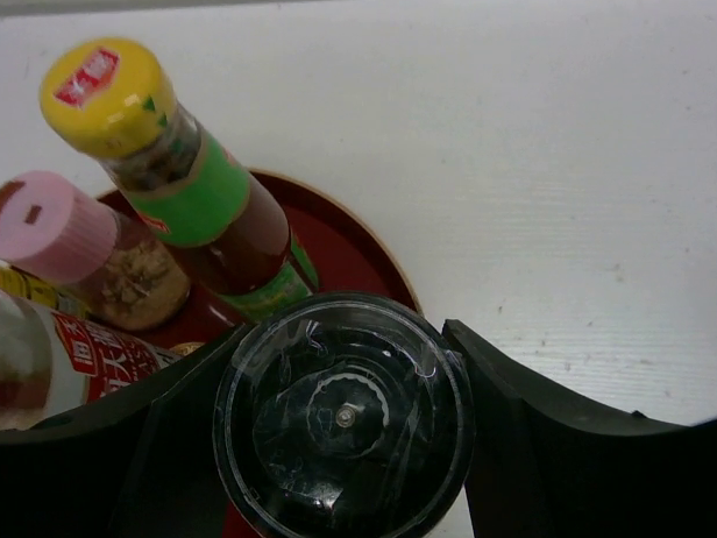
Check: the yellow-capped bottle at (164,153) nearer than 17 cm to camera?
yes
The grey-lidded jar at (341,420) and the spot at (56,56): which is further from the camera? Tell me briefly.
Probably the spot at (56,56).
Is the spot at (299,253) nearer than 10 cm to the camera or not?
no
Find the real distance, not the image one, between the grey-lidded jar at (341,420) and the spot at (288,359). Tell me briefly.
Somewhere around 1.9 cm.
